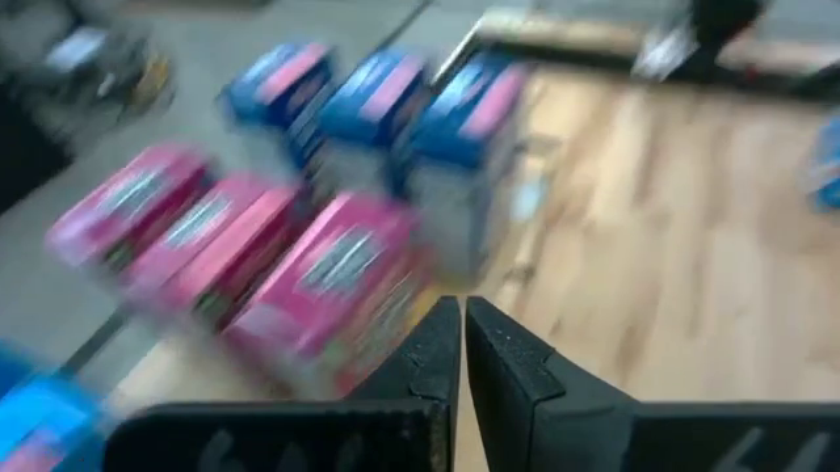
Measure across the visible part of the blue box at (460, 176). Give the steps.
Actual size ≈ 14.1 cm
Edges: (450, 277), (473, 61)
Apparent size = √((473 − 450)² + (277 − 61)²) = 217 px
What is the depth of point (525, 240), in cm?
50.1
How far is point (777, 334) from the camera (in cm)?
40.0
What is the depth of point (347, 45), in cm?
262.2
